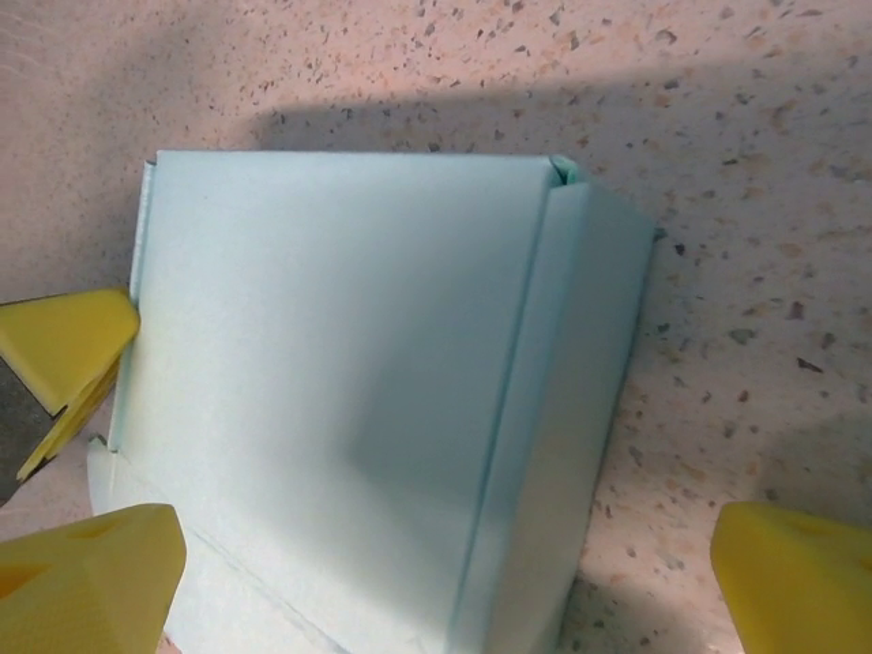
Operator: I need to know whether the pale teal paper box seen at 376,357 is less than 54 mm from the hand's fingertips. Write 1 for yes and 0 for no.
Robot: 1
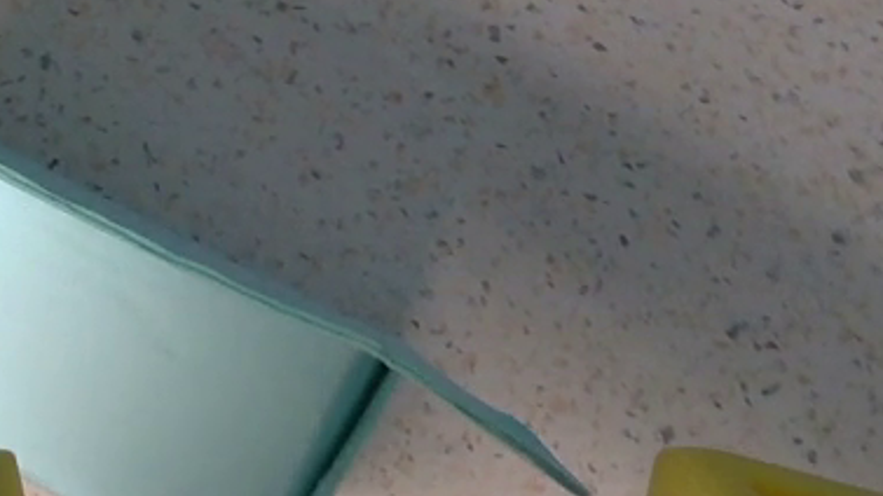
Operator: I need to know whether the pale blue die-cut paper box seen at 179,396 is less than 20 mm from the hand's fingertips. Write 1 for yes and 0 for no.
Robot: 0
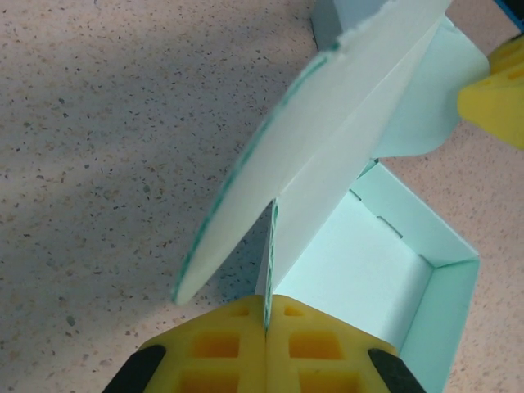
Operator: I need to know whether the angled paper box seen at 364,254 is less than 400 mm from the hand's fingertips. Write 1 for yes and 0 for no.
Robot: 1
